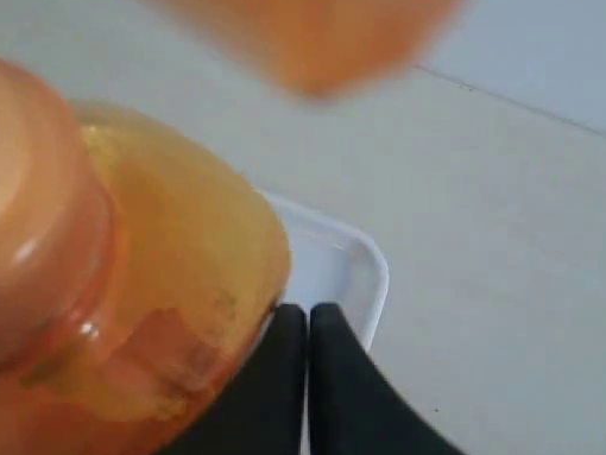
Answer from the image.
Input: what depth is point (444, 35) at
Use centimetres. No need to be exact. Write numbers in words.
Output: thirty-nine centimetres
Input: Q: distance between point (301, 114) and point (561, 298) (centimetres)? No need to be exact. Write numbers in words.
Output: nineteen centimetres
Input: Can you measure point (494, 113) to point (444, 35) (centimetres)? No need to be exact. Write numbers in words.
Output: seven centimetres
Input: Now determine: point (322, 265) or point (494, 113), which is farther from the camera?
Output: point (494, 113)
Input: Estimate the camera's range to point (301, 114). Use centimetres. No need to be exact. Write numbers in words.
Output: thirty-eight centimetres
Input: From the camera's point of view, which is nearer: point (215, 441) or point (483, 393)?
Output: point (215, 441)
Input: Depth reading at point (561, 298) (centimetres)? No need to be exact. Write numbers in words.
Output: thirty-three centimetres
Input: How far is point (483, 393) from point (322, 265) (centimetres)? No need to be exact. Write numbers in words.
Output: ten centimetres
